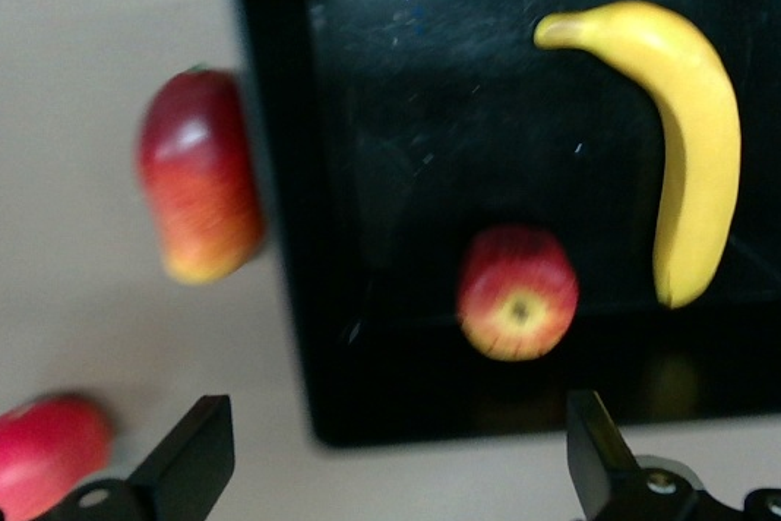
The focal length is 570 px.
> If someone who confuses left with right were asked to point at the object on the right here, which would they point at, the banana or the red apple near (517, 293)?
The red apple
> Reading the image from its left edge, does the red apple come later than the banana?
No
